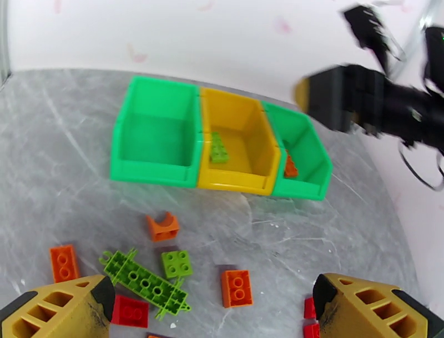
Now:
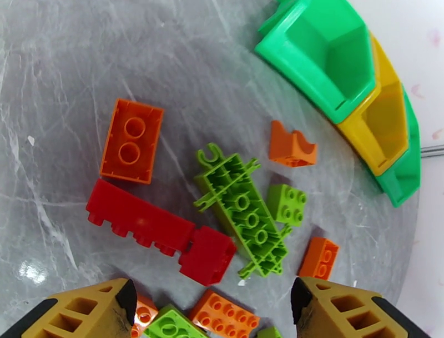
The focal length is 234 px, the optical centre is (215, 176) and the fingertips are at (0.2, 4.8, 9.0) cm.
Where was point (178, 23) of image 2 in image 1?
[67, 187]
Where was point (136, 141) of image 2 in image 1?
[65, 266]
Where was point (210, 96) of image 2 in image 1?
[99, 223]
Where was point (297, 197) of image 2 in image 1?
[177, 256]
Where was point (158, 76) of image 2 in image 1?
[68, 226]
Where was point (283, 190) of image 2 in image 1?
[163, 256]
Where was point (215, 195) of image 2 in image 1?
[113, 278]
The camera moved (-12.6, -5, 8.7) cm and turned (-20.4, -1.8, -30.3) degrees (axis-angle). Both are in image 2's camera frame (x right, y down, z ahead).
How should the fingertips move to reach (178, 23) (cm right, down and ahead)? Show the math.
Same point in image 1: (67, 187)
Lens distortion: too large to triangulate
Depth ≈ 17.3 cm
Right of the camera ≈ -3.3 cm
Down from the camera ≈ -13.7 cm
Offset = (right, down, depth) − fingertips = (-3.3, -13.7, 17.3) − (0.2, 4.8, 9.0) = (-3.5, -18.5, 8.3) cm
Between the fingers? no
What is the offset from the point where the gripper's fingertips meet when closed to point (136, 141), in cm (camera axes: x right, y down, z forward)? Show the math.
Same point in image 1: (65, 266)
Lens distortion: too large to triangulate
Depth ≈ 13.6 cm
Right of the camera ≈ -4.8 cm
Down from the camera ≈ -2.1 cm
Offset = (right, down, depth) − fingertips = (-4.8, -2.1, 13.6) − (0.2, 4.8, 9.0) = (-5.0, -6.9, 4.6) cm
Between the fingers? no
